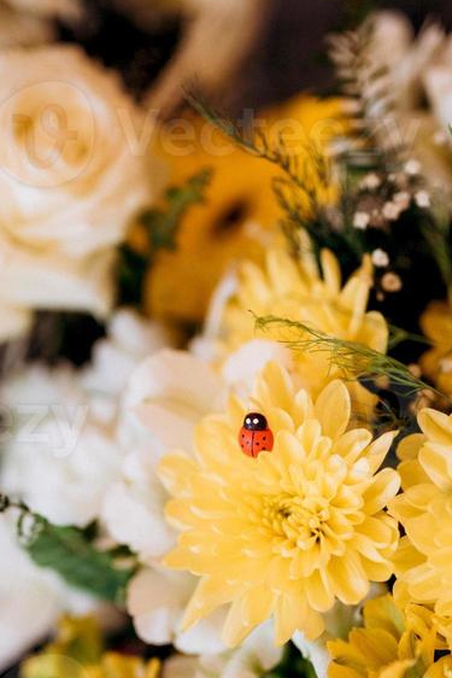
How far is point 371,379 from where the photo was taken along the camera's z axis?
1.42 ft

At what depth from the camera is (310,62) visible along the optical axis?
0.77m

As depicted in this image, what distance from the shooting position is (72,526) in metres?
0.50

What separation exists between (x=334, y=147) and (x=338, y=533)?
30 centimetres

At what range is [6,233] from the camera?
22.7 inches

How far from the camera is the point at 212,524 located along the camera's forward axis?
373 millimetres

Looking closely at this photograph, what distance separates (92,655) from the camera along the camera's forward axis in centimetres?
54

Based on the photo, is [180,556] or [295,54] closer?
[180,556]

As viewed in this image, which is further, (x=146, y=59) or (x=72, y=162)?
(x=146, y=59)

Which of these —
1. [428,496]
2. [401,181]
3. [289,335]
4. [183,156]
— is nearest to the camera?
[428,496]

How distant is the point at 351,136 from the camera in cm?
56

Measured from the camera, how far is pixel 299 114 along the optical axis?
70cm

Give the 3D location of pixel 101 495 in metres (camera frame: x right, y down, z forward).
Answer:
(-0.07, 0.09, 0.51)

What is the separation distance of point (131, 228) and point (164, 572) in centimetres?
26

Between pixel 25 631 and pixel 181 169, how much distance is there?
0.34 meters

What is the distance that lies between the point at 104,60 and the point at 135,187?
7.4 inches

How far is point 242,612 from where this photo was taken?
0.37m

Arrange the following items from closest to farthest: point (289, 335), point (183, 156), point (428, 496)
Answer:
point (428, 496) → point (289, 335) → point (183, 156)

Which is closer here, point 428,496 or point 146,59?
point 428,496

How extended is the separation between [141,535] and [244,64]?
0.48 meters

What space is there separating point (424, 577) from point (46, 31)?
1.73 feet

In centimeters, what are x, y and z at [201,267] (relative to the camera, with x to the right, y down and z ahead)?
(-2, -5, 65)

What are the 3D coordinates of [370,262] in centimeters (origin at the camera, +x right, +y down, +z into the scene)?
(7, -4, 44)
